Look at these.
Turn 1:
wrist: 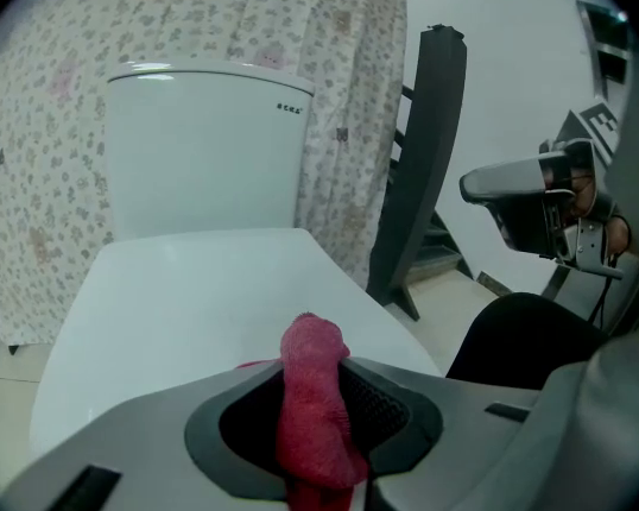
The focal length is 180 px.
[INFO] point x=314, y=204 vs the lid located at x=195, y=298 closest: lid located at x=195, y=298
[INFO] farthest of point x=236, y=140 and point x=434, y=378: point x=236, y=140
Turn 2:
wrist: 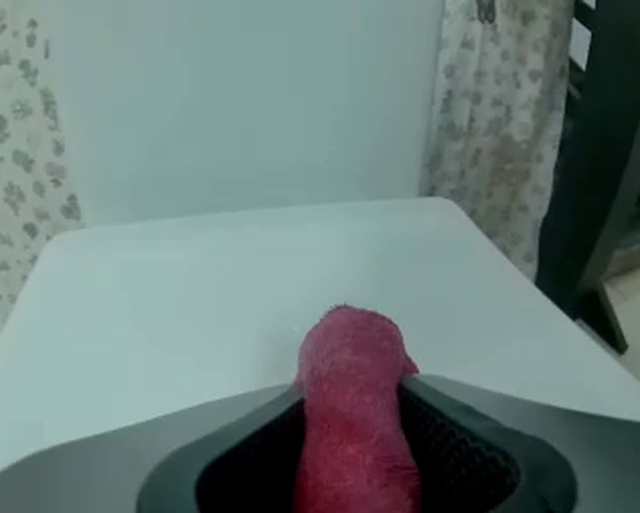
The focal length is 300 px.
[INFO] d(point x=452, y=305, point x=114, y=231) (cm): 25
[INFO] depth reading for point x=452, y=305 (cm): 18
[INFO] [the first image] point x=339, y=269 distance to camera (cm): 27
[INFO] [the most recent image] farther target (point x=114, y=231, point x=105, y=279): point x=114, y=231
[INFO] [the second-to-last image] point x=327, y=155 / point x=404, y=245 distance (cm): 47
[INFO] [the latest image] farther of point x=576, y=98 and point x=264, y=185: point x=576, y=98
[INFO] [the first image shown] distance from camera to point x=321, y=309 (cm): 20
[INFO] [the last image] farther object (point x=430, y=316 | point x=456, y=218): point x=456, y=218
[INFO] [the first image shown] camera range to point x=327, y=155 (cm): 58
